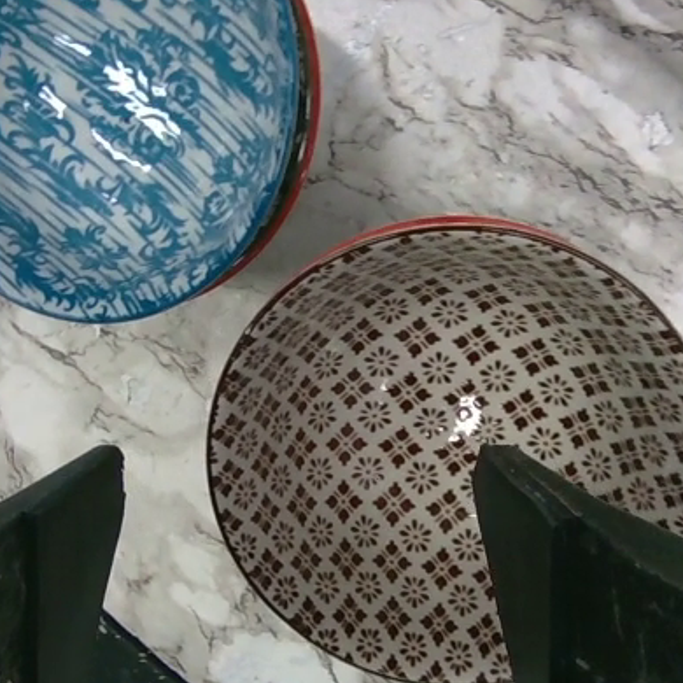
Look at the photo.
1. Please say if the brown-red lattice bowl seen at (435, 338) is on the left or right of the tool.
Right
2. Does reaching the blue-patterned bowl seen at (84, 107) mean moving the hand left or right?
Left
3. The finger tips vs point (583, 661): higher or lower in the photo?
Higher
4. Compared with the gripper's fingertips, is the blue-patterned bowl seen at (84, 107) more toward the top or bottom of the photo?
Top
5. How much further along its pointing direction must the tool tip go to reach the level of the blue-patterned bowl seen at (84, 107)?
11.7 cm
